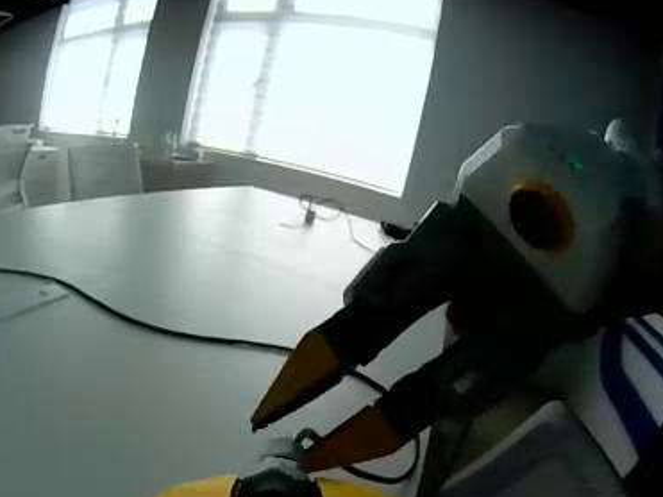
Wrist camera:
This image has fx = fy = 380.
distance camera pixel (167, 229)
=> The camera sees pixel (167, 229) at a depth of 97.2 centimetres.
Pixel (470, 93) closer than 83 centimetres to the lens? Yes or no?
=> no
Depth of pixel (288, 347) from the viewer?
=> Pixel (288, 347) lies at roughly 53.4 centimetres from the camera.
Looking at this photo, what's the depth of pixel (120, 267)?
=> The camera sees pixel (120, 267) at a depth of 65.5 centimetres.
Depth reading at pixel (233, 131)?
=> The photo places pixel (233, 131) at a depth of 285.0 centimetres.
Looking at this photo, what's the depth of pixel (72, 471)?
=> The estimated depth of pixel (72, 471) from the camera is 22.3 centimetres.
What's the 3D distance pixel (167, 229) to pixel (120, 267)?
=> The real-world distance between pixel (167, 229) and pixel (120, 267) is approximately 33.1 centimetres.
